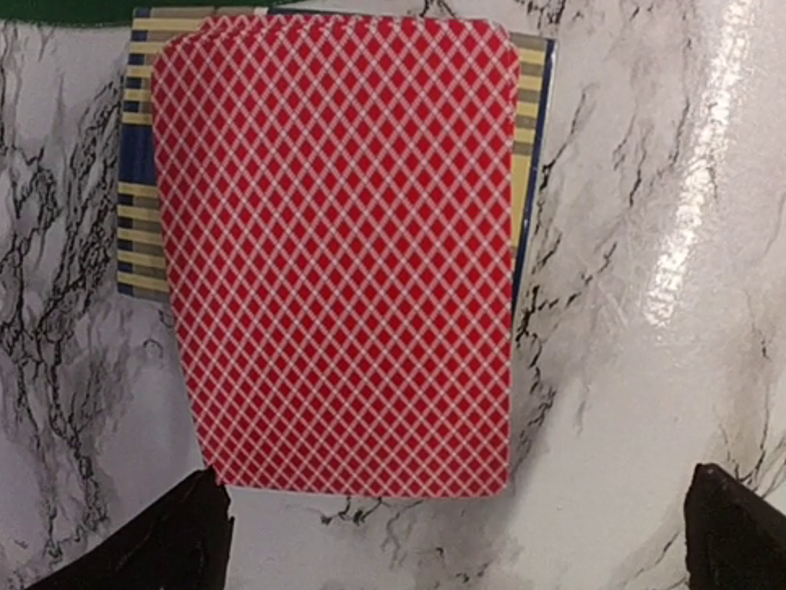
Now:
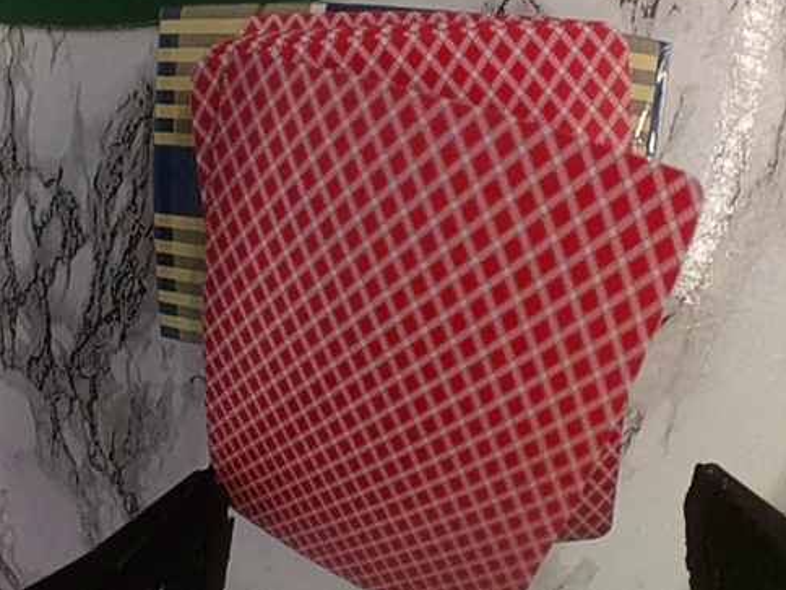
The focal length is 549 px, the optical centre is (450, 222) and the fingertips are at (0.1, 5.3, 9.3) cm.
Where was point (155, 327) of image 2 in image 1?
[115, 293]
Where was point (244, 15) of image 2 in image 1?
[201, 16]
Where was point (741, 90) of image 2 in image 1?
[641, 88]
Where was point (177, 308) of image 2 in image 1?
[133, 266]
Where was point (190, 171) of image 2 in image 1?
[149, 145]
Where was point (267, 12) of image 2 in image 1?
[219, 13]
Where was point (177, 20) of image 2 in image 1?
[147, 18]
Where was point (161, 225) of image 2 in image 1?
[123, 192]
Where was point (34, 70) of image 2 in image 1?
[24, 61]
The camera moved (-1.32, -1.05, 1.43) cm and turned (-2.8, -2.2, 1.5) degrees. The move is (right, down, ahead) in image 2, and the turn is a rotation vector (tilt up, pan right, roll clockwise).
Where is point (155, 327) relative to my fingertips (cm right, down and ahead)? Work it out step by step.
In image 1: (115, 293)
Lens distortion: significant, but it mostly cancels in the depth
Corrected for the turn = (115, 293) rotated by (2.8, 2.2, -1.5) degrees = (147, 273)
Parallax in y = 273 - 327 = -54 px
Pixels from centre = 273 - 222 = 51 px
Depth = (focal length * move down - pixels from centre * move ahead) / parallax = (549 * (-1.05) - 51 * 1.43) / (-54) = (-576.45 - 72.93) / (-54) = -649.38 / (-54) = 12.0 cm
Right of the camera ~ -7.3 cm
Down from the camera ~ 2.6 cm
Offset = (right, down, depth) - fingertips = (-7.3, 2.6, 12.0) - (0.1, 5.3, 9.3) = (-7.4, -2.7, 2.7) cm
Between the fingers? no
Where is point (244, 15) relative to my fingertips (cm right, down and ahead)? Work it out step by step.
In image 1: (201, 16)
Lens distortion: too large to triangulate
Estimated depth ~ 8.5 cm
Right of the camera ~ -3.5 cm
Down from the camera ~ -3.6 cm
Offset = (right, down, depth) - fingertips = (-3.5, -3.6, 8.5) - (0.1, 5.3, 9.3) = (-3.6, -8.9, -0.8) cm
Between the fingers? no
